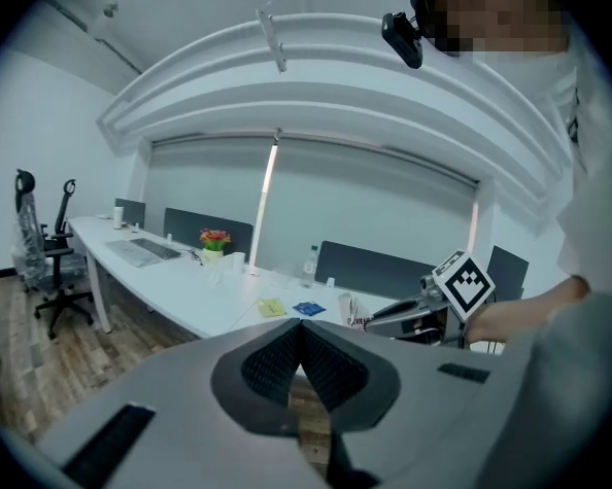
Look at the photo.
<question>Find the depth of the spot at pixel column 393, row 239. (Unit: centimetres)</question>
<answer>106.3 centimetres</answer>
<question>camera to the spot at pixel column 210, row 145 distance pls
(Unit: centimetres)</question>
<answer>120.6 centimetres</answer>
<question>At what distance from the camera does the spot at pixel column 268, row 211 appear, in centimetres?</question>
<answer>117.7 centimetres</answer>
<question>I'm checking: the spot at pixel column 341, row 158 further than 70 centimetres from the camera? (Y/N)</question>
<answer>Y</answer>
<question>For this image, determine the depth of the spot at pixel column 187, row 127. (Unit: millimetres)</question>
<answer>1069 millimetres</answer>
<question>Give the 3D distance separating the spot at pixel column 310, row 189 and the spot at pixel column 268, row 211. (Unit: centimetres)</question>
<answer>36.4 centimetres</answer>
